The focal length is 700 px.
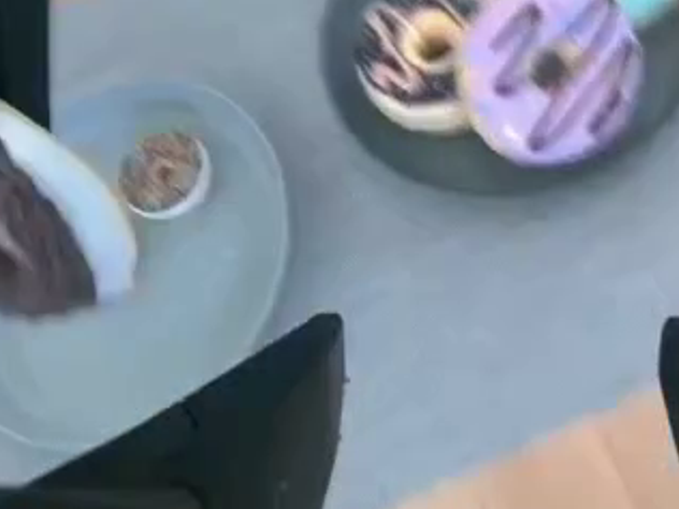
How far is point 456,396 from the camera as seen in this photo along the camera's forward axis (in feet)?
1.021

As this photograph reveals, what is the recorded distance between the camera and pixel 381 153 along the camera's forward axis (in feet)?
1.118

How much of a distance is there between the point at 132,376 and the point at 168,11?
220 millimetres

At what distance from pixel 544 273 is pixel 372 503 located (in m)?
0.129

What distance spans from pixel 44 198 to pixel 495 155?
229mm

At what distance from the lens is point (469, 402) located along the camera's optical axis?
1.013 feet

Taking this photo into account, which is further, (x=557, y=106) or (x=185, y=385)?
(x=185, y=385)

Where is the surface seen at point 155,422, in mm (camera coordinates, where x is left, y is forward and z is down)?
(18, 74, 17)

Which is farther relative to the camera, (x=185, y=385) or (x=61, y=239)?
(x=185, y=385)

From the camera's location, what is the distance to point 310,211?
0.364 metres

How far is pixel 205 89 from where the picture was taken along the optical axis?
382 mm

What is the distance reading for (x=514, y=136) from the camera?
0.297m

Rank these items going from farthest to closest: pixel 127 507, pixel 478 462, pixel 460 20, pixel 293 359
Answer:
pixel 460 20
pixel 478 462
pixel 293 359
pixel 127 507

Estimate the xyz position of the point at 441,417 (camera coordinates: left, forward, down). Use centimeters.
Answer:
(-4.7, 31.1, 7.3)

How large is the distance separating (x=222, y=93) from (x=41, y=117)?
23.3cm

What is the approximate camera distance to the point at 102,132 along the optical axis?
0.411 meters

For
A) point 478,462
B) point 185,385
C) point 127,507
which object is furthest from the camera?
point 185,385

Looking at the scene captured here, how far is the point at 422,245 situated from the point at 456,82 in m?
0.080

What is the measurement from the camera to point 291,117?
0.385 metres

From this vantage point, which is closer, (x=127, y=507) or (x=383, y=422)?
(x=127, y=507)

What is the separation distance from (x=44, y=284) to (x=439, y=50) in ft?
0.777

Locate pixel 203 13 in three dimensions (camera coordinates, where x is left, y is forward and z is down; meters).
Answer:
(0.079, 0.428, -0.144)

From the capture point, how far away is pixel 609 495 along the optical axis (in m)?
0.278
